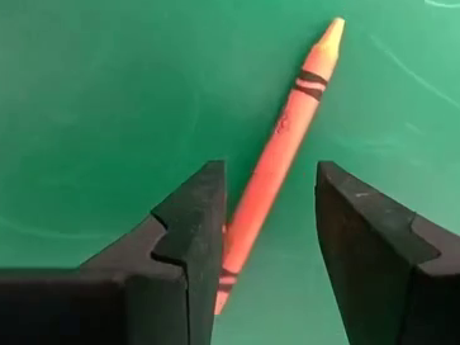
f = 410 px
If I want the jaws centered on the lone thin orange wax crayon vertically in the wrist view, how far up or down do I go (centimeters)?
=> Move 0.4 cm up.
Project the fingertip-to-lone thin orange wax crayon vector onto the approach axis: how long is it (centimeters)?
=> The lone thin orange wax crayon is 1.3 cm ahead.
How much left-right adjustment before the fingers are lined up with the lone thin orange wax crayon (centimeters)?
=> It comes to 0.1 cm right.
